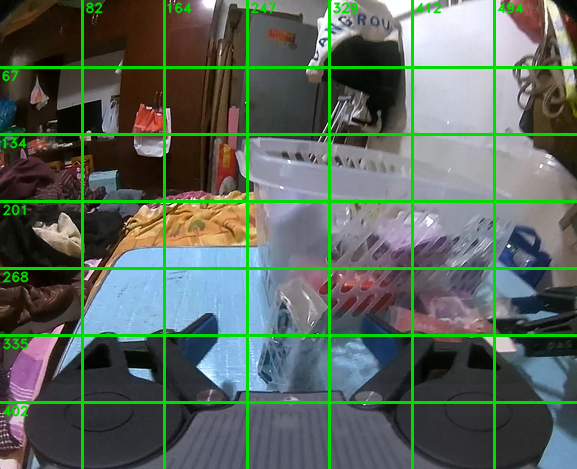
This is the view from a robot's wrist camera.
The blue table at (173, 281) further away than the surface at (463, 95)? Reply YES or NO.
NO

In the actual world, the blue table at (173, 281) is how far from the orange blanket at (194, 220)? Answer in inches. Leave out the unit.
30

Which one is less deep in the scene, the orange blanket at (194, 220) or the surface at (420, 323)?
surface at (420, 323)

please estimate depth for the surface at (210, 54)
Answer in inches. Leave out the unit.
69

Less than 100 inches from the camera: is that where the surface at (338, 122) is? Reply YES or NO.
YES

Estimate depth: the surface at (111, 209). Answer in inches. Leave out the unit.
41

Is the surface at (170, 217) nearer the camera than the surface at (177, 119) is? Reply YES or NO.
YES

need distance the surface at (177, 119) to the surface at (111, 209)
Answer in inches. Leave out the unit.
50

